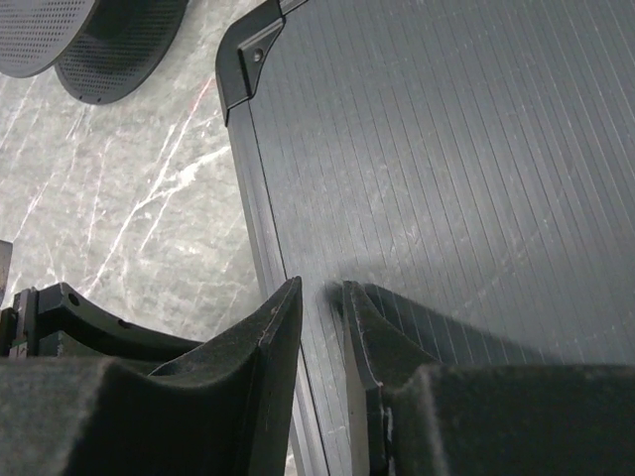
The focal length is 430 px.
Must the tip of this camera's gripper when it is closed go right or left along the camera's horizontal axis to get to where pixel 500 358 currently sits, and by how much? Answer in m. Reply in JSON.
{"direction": "right", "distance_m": 0.051}

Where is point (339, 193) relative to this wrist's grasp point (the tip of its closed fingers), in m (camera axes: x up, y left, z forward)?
(0.034, -0.006, 0.003)

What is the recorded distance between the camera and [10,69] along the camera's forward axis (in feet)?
1.130

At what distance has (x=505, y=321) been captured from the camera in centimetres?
12.1

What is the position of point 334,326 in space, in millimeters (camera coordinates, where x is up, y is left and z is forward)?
(-31, -6, 152)

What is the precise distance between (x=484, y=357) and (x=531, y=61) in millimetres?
89

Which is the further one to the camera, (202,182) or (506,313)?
(202,182)

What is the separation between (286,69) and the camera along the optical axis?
16.6 centimetres

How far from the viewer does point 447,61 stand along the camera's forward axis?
0.454 feet

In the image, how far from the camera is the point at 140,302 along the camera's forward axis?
0.353m

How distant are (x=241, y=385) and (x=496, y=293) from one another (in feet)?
0.283

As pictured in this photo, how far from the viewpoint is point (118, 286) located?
0.369 m

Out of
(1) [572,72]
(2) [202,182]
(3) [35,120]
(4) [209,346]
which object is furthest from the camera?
(3) [35,120]

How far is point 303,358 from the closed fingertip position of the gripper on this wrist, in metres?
0.027

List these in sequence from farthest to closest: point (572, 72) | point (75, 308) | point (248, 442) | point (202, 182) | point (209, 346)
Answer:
point (202, 182) > point (75, 308) > point (572, 72) > point (209, 346) > point (248, 442)

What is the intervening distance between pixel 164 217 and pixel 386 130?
24.6 centimetres

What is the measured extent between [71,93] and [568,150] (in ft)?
1.426

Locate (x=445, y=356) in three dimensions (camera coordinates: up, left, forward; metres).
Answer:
(-0.036, -0.039, 0.129)

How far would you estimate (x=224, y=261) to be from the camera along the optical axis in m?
0.310

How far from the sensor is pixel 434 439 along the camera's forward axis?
0.099ft

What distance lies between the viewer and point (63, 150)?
0.421 meters

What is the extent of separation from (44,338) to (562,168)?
0.712 feet

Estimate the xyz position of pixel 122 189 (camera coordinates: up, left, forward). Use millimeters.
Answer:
(41, 165, 372)

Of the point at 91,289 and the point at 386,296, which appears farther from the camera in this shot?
the point at 91,289

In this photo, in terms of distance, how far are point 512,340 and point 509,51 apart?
87 millimetres

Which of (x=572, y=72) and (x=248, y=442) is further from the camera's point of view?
(x=572, y=72)

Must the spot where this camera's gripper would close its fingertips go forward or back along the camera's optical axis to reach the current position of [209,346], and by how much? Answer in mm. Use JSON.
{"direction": "back", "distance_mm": 60}
